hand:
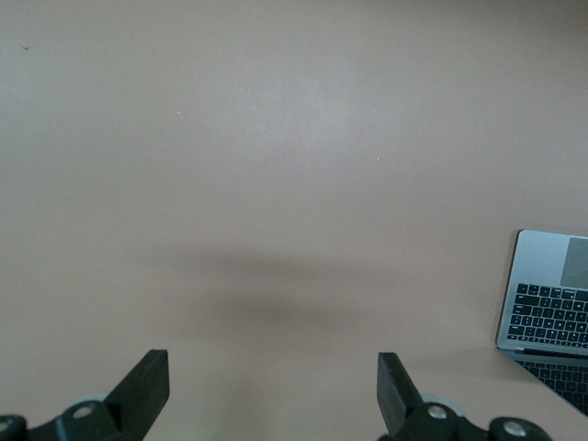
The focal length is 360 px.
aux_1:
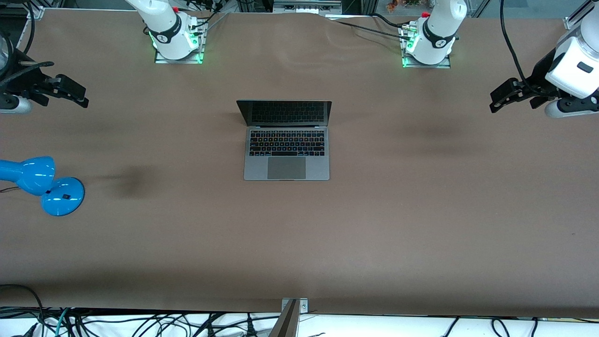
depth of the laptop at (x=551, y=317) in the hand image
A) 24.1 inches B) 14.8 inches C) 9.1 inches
A) 24.1 inches

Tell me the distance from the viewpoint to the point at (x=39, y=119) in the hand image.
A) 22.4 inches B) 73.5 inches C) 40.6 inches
A) 22.4 inches

